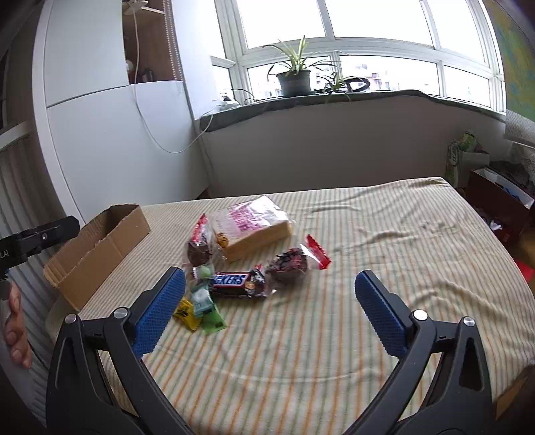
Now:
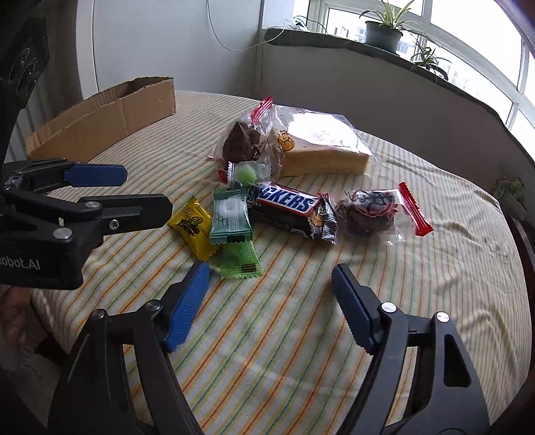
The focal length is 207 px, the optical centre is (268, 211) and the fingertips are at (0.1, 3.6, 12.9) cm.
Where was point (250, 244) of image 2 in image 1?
[216, 312]
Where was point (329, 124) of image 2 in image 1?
[254, 210]
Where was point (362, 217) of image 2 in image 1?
[279, 273]
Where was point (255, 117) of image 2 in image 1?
[196, 237]
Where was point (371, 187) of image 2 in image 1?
[297, 242]
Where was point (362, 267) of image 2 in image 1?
[288, 304]
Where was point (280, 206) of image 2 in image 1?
[226, 285]
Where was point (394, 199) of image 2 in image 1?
[299, 252]
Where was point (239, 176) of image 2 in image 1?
[200, 275]
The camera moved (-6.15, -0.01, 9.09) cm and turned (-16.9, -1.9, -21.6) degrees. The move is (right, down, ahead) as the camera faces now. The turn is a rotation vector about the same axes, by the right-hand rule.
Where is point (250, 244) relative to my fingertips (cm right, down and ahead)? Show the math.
Match in image 1: (216, 312)
Lens distortion: too large to triangulate
Depth by eye: about 12.8 cm
Right of the camera = (x - centre x) * depth / focal length = (250 - 268) * 12.8 / 207 = -1.1 cm
Down from the camera = (y - centre y) * depth / focal length = (244 - 211) * 12.8 / 207 = 2.0 cm
Offset = (right, down, depth) - fingertips = (-1.1, 2.0, 12.8) - (0.1, 3.6, 12.9) = (-1.2, -1.6, -0.1) cm
Between the fingers? maybe
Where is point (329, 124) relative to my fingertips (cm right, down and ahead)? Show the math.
Match in image 1: (254, 210)
Lens distortion: too large to triangulate
Depth by eye: about 20.2 cm
Right of the camera: about 6.6 cm
Down from the camera: about -9.3 cm
Offset = (right, down, depth) - fingertips = (6.6, -9.3, 20.2) - (0.1, 3.6, 12.9) = (6.5, -12.9, 7.3) cm
Between the fingers? no
